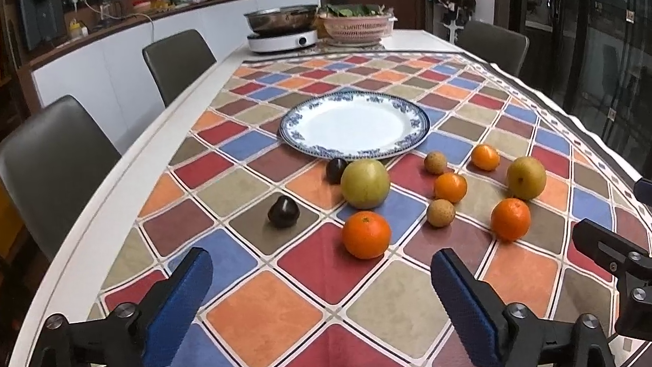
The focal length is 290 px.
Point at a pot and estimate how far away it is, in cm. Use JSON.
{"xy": [268, 22], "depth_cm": 85.1}
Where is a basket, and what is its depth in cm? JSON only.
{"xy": [370, 28], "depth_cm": 84.0}
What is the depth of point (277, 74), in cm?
68.8
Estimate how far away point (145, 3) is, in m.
1.354
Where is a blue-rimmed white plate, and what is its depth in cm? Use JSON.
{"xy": [349, 124], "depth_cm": 42.6}
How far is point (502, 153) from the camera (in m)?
0.341
